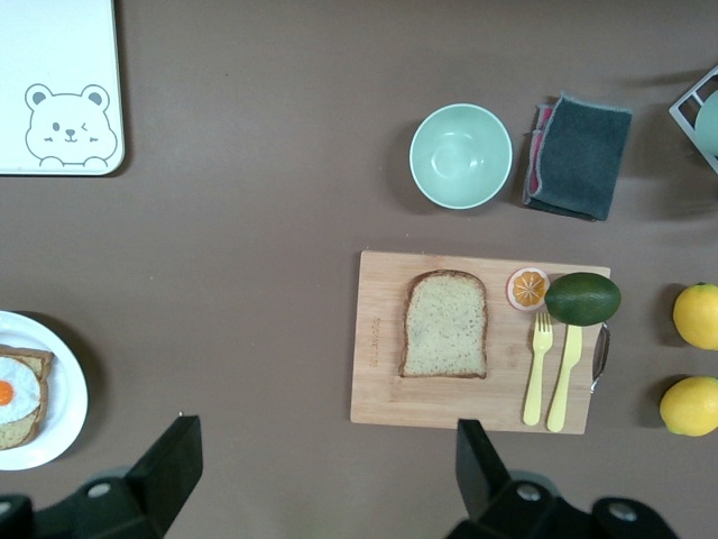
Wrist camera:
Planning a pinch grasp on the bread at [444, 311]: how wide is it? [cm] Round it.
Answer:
About 11 cm
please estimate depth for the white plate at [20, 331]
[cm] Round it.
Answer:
About 57 cm
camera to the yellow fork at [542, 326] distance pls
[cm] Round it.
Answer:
About 57 cm
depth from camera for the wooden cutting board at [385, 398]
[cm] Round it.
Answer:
About 60 cm
